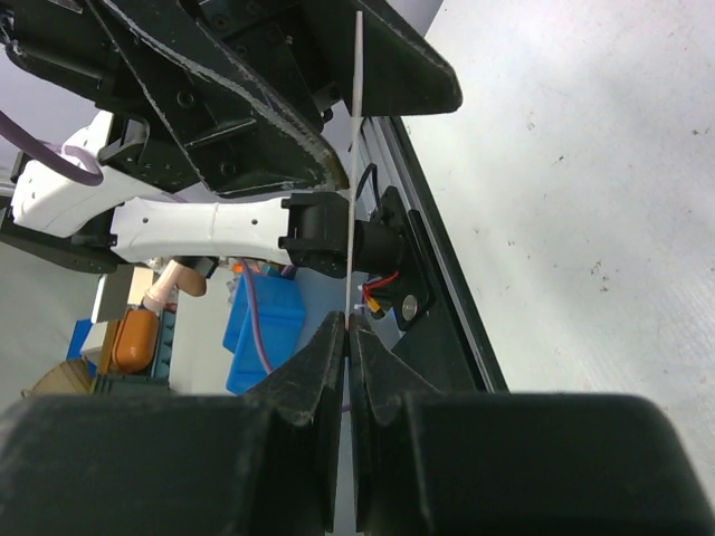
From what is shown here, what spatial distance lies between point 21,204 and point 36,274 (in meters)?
2.464

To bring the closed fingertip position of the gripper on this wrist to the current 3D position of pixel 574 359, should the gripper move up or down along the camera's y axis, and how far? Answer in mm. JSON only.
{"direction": "down", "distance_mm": 47}

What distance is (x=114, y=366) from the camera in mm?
2202

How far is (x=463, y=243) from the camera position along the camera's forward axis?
1.479 feet

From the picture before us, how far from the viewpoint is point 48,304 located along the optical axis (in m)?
2.400

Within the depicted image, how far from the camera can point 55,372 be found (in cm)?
215.4

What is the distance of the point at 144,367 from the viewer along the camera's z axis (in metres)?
2.245

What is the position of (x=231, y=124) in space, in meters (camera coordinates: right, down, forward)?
(-0.045, -0.051, 0.158)

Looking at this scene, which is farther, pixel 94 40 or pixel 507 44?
pixel 507 44

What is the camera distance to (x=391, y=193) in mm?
595

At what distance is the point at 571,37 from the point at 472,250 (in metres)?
0.200

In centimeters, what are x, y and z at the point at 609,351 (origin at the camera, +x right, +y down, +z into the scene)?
(16.7, 5.6, 28.7)

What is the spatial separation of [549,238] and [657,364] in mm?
124

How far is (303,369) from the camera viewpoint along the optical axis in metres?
0.094

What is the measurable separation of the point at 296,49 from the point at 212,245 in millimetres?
322

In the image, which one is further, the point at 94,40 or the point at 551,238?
the point at 551,238

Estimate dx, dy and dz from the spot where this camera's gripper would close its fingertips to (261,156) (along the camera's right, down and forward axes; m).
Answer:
(-0.030, -0.058, 0.008)

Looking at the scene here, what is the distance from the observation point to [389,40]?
14.6 cm

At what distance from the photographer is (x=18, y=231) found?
413 mm

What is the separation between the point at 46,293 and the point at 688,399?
2.871 metres

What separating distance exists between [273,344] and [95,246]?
43.9 cm

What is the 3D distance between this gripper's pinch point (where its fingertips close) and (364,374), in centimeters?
5.9

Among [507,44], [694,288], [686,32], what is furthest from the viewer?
[507,44]

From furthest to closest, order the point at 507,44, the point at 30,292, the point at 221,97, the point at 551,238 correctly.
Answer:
the point at 30,292 > the point at 507,44 > the point at 551,238 > the point at 221,97

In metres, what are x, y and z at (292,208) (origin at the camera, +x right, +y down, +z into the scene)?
(-0.068, -0.063, 0.478)

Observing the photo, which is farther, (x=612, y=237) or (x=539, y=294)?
(x=539, y=294)

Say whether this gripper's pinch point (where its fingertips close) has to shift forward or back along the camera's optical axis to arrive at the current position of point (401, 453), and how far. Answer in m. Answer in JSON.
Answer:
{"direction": "back", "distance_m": 0.116}
